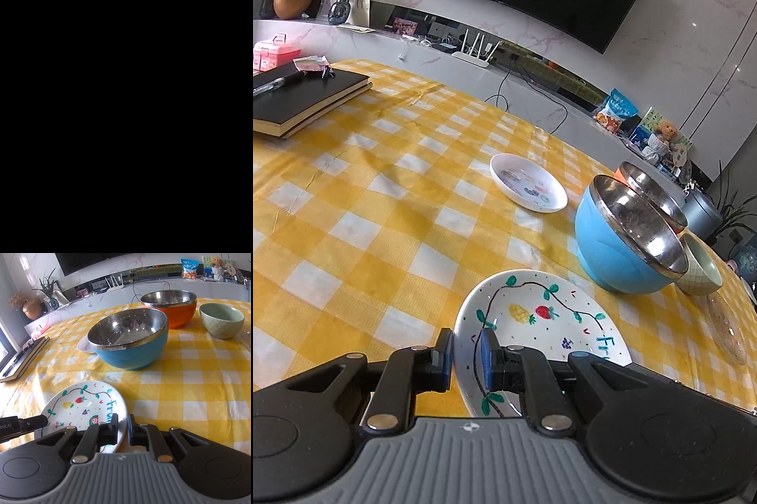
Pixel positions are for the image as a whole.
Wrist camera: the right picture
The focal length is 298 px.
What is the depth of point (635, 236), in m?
0.276
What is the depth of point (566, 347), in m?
0.193
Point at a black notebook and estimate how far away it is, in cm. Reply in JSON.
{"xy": [282, 99], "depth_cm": 23.3}
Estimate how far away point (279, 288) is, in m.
0.146
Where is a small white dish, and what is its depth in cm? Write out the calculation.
Location: (528, 187)
Edges: (490, 159), (563, 208)
Size in the image = √((563 − 490)² + (208 − 159)²) = 88 px
Actual size ≈ 9.8 cm
Depth = focal length × actual size ÷ size in the image = 298 × 9.8 ÷ 88 = 33.2 cm
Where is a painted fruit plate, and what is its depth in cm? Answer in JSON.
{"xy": [543, 329], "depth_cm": 19.6}
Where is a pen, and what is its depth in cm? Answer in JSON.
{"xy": [264, 88], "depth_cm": 22.6}
